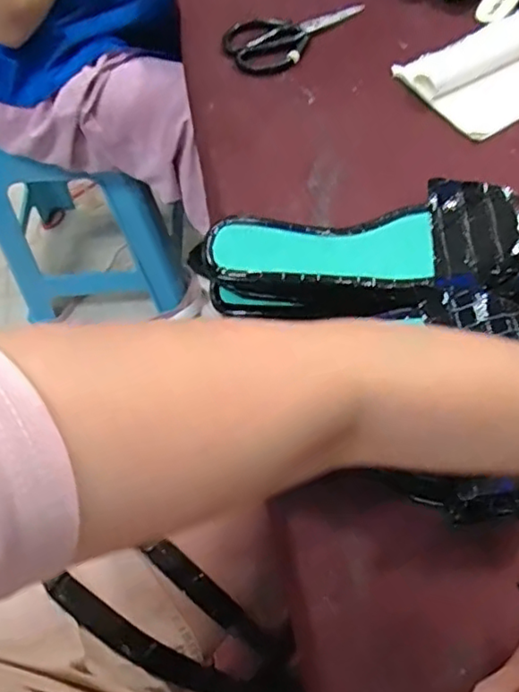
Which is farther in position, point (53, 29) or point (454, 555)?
point (53, 29)

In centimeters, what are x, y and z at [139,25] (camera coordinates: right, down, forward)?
(-18.7, -50.3, 101.3)

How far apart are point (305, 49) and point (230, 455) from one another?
726mm

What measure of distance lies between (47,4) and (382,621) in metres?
0.911

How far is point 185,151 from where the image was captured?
1.023 metres

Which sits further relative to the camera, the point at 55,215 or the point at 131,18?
the point at 55,215

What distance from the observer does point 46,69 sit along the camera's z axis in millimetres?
957

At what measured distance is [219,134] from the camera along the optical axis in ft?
2.565

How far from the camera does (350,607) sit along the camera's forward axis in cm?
44.4

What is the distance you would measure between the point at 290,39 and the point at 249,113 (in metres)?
0.130

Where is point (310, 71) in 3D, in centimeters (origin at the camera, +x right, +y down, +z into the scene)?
(6.4, -33.8, 77.7)

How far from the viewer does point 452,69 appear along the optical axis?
2.413 feet

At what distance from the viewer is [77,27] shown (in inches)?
38.04

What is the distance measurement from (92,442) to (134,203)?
1081 mm

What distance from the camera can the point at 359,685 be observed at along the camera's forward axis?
0.417 metres

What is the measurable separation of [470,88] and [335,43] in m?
0.189

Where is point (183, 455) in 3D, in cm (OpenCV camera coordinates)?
(-2.3, 3.4, 19.0)

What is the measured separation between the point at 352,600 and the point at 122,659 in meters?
0.198

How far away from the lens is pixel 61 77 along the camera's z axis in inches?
37.21

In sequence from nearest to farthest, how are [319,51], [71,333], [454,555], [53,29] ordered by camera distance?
[71,333], [454,555], [319,51], [53,29]

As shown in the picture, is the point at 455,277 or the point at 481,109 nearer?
the point at 455,277

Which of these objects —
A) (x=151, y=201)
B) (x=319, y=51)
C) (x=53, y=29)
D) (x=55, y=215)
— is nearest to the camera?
(x=319, y=51)

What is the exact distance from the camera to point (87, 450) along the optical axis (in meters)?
0.174
